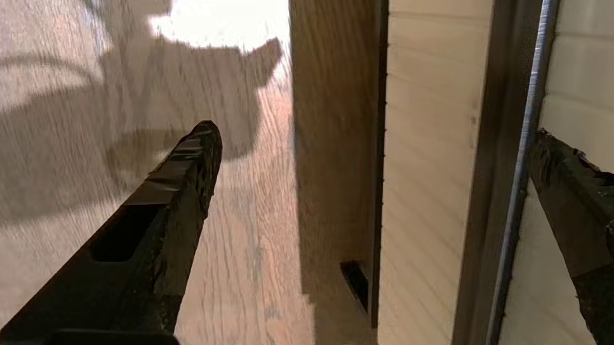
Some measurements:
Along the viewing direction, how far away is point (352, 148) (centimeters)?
43.4
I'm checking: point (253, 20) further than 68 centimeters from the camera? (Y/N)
N
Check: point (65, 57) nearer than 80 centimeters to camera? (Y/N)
Y
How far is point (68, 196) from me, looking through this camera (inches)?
15.3
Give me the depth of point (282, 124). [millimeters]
408
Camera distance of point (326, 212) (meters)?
0.458
